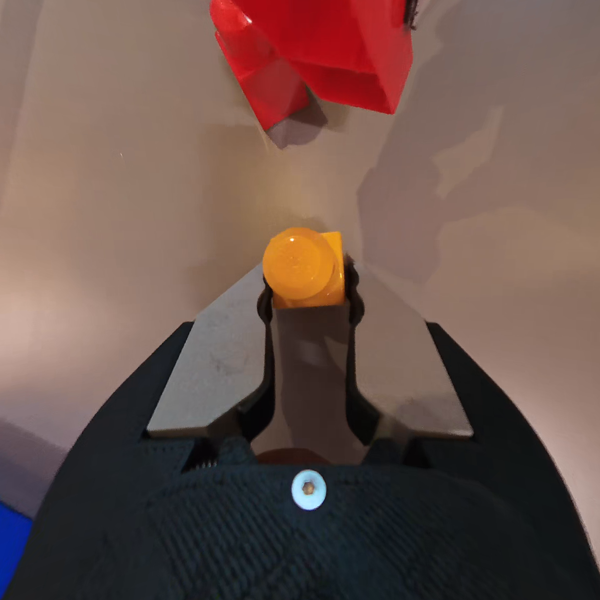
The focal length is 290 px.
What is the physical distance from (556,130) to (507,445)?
0.16m

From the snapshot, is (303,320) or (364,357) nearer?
(364,357)

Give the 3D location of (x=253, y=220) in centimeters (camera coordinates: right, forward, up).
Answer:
(-2.7, 16.9, 4.8)

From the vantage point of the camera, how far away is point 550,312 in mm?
132

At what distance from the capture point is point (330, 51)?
0.07 meters

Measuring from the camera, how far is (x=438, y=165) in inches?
5.77

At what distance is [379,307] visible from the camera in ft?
0.32

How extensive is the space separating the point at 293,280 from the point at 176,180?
12.8 centimetres

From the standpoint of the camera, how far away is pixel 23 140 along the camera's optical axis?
210 millimetres

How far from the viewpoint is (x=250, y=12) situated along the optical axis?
66mm

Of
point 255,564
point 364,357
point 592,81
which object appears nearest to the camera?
point 255,564

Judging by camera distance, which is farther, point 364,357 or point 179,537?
point 364,357

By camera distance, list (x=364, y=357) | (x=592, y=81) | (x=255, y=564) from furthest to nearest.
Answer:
1. (x=592, y=81)
2. (x=364, y=357)
3. (x=255, y=564)

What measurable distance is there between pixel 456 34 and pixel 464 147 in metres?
0.07

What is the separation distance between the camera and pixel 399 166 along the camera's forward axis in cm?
15.1

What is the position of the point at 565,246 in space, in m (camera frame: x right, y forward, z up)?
(0.129, 0.132, 0.026)

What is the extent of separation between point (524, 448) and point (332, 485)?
0.138ft

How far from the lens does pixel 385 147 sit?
0.15m

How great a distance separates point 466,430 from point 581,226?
137 millimetres

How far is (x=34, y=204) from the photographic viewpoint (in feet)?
0.67

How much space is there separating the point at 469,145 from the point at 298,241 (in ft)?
0.38

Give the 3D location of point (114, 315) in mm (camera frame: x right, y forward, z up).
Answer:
(-115, 185, -9)

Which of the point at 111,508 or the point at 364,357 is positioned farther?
the point at 364,357
